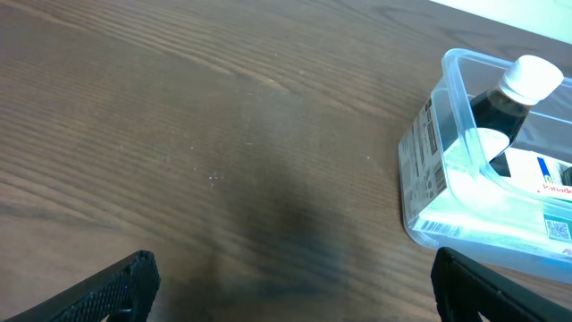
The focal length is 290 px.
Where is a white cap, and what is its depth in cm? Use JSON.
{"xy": [533, 77], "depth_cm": 19.0}
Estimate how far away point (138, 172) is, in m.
0.223
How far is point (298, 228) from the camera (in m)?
0.221
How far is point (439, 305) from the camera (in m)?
0.078
